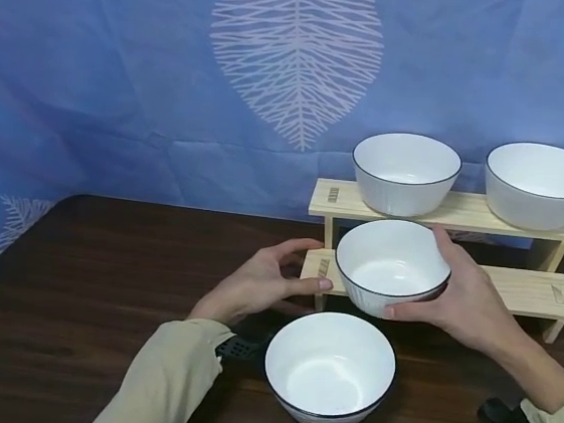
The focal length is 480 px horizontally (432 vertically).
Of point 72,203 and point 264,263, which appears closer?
point 264,263

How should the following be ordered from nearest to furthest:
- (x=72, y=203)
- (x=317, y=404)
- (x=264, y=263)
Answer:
(x=317, y=404)
(x=264, y=263)
(x=72, y=203)

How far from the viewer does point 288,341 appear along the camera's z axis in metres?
0.446

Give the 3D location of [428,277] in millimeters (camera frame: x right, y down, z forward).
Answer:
(156, 78, 497)

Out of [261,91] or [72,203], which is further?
[72,203]

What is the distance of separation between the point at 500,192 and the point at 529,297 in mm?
125

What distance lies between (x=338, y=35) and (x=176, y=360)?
1.154 feet

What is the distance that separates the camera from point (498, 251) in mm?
595

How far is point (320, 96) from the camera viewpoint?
0.508 metres

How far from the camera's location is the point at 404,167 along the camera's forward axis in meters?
0.478

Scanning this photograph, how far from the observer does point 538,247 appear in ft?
1.835

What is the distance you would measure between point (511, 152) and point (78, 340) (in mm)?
498

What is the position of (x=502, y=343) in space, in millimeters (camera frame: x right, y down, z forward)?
(173, 115, 356)

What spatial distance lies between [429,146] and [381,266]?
0.146 meters

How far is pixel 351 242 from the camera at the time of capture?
465mm

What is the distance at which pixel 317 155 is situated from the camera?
570mm

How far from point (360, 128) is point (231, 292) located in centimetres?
24.4

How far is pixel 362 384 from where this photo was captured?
1.453 ft

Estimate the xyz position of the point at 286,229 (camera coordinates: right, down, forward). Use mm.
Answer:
(7, 28, 669)

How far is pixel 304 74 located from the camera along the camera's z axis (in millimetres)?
493

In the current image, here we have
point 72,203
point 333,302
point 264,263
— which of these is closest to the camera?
point 264,263

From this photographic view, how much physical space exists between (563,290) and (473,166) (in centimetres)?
18.0

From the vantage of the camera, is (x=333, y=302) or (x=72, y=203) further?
(x=72, y=203)
